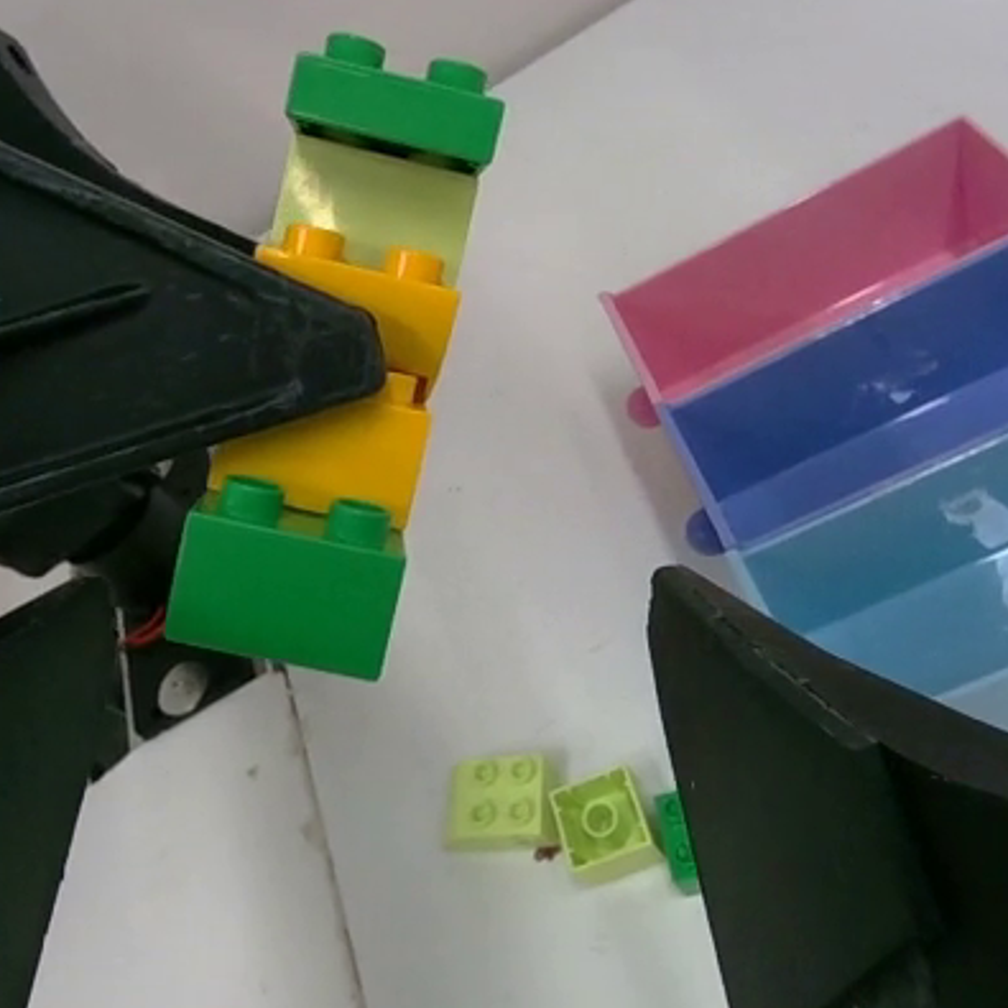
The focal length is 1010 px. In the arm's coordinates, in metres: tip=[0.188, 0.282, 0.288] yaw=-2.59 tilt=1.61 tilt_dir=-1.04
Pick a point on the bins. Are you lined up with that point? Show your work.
Bins: pixel (945, 366)
Where the gripper would land, going straight down: (380, 591)
Offset right in the image ~ 0.136 m
Offset up in the image ~ 0.216 m
Image right, in the arm's axes = (cos(yaw), sin(yaw)) = (cos(-2.59), sin(-2.59)) = (-0.852, -0.524)
Image up, in the arm's axes = (-sin(yaw), cos(yaw)) = (0.524, -0.852)
Move = offset right * image right + offset up * image up = 0.136 * (-0.852, -0.524) + 0.216 * (0.524, -0.852) = (-0.003, -0.255) m
Goal = tip + move = (0.188, 0.282) + (-0.003, -0.255) = (0.185, 0.027) m
Distance to move = sqrt((-0.003)**2 + (-0.255)**2) = 0.255 m
Lined up (within 0.02 m)? 0.255 >= 0.02, so no
